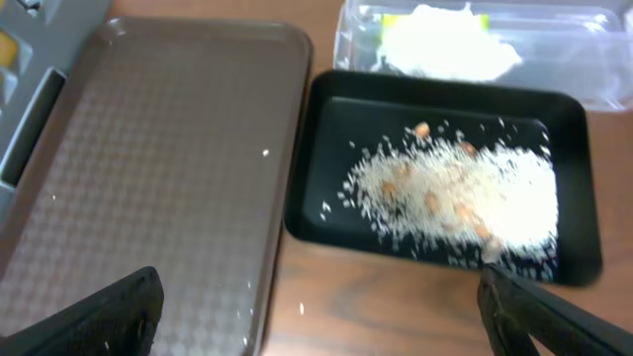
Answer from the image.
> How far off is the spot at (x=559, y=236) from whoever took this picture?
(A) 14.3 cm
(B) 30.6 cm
B
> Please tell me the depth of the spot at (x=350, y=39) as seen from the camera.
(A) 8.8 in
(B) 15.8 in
B
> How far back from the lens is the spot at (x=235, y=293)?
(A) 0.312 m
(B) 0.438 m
A
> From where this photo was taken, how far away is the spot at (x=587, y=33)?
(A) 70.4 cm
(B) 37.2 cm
B
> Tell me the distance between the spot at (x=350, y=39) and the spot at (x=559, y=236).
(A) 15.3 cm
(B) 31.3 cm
B
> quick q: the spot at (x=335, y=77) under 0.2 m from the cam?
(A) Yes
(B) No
B
